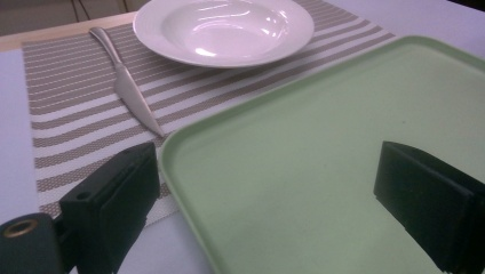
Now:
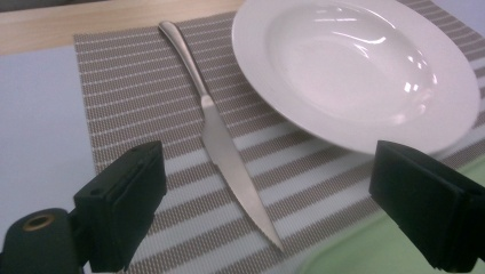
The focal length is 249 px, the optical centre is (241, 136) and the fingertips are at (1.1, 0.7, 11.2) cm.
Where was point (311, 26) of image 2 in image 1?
[198, 14]
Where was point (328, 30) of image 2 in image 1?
[210, 15]
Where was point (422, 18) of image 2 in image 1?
out of view
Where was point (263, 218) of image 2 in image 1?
[152, 122]
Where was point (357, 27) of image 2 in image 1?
[229, 9]
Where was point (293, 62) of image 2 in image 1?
[187, 38]
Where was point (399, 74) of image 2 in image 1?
[263, 30]
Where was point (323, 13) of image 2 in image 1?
[203, 5]
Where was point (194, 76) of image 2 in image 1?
[112, 54]
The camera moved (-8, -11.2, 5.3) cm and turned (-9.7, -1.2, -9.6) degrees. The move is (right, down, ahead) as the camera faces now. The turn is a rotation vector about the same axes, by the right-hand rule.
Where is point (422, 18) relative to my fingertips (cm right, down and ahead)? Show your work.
Match in image 1: out of view, so can't triangulate
Depth by eye: about 24.6 cm
Right of the camera: about 18.2 cm
Down from the camera: about -11.8 cm
Offset = (right, down, depth) - fingertips = (18.2, -11.8, 24.6) - (1.1, 0.7, 11.2) = (17.1, -12.5, 13.4) cm
Between the fingers? no
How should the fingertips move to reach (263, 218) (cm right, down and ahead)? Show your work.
Match in image 1: (152, 122)
Lens distortion: small
Without the rotation = (152, 122) rotated by (9.7, 1.2, 9.6) degrees = (163, 65)
Shift in y = 65 - 218 = -153 px
Pixels from centre = 65 - 136 = -71 px
Depth = (focal length * move down - pixels from centre * move ahead) / shift = (249 * (-11.2) - (-71) * 5.3) / (-153) = (-2788.8 - (-376.3)) / (-153) = -2412.5 / (-153) = 15.8 cm
Right of the camera = (x - centre x) * depth / focal length = (263 - 241) * 15.8 / 249 = 1.4 cm
Down from the camera = (y - centre y) * depth / focal length = (218 - 136) * 15.8 / 249 = 5.2 cm
Offset = (right, down, depth) - fingertips = (1.4, 5.2, 15.8) - (1.1, 0.7, 11.2) = (0.3, 4.5, 4.6) cm
Between the fingers? no
